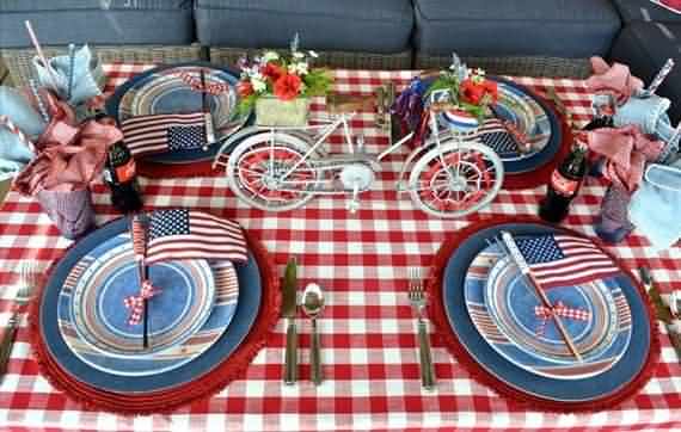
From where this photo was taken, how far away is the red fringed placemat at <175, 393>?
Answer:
1.28 m.
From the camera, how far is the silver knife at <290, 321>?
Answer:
1.38 m.
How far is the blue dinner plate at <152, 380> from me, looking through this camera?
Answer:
1.28 m.
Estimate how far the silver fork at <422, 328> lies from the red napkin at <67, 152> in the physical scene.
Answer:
0.59 m.
